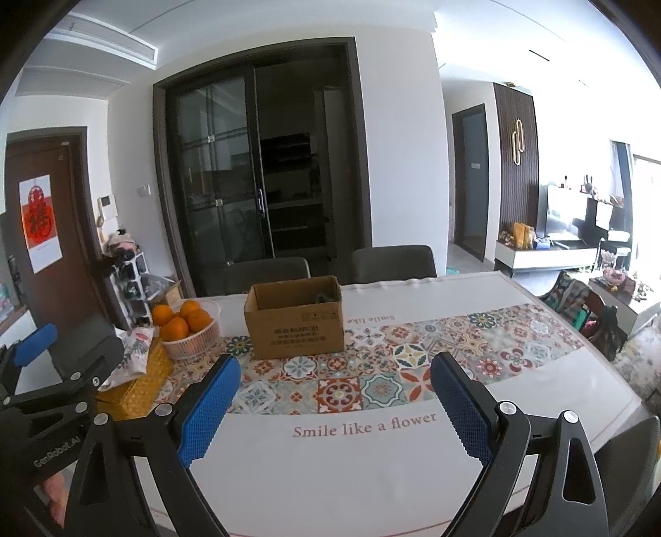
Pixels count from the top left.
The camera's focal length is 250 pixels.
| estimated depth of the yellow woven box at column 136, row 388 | 41 cm |
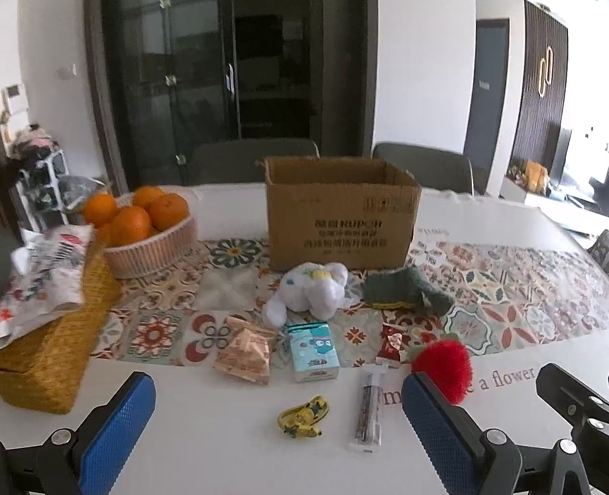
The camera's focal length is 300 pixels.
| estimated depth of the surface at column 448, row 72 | 132 cm |
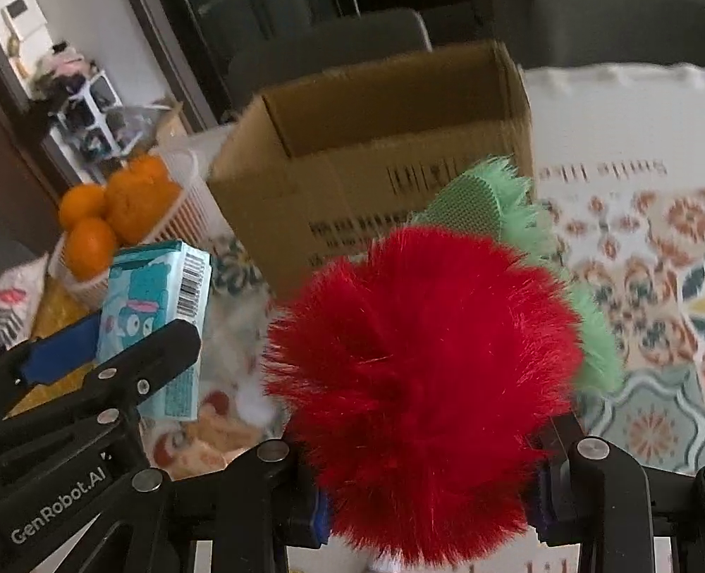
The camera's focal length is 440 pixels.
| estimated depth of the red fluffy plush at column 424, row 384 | 8 cm |
